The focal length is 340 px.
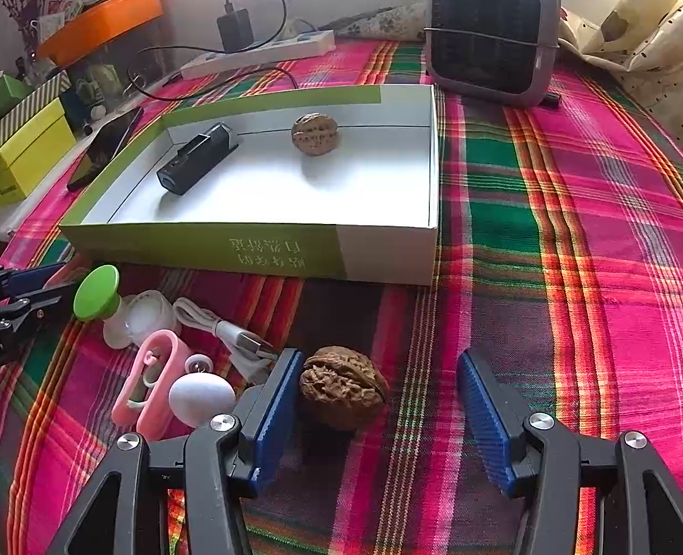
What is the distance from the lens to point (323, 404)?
102 millimetres

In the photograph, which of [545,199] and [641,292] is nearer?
[641,292]

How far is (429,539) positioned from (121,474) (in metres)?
0.093

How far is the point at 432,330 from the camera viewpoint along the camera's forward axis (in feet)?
0.434

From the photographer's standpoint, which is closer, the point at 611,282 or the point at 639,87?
the point at 611,282

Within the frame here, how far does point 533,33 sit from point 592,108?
13.3cm

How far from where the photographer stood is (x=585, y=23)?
0.964ft

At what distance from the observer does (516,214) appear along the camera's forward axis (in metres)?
0.164

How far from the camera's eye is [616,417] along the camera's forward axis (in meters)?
0.091

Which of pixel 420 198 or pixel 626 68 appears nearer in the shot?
pixel 420 198

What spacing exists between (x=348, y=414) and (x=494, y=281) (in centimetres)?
8.8

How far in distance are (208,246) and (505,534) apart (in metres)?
0.170

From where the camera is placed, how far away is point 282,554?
0.283ft

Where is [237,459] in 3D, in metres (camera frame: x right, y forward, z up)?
(-0.026, 0.071, -0.044)

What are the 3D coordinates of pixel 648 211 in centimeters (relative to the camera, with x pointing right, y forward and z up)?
(20.1, 15.1, 4.4)

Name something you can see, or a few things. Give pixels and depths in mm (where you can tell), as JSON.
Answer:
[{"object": "walnut", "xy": [342, 386], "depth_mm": 104}, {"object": "white USB cable", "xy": [227, 331]}, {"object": "small heater", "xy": [491, 35], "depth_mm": 200}]

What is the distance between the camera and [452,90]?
26.5cm

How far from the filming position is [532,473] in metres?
0.058
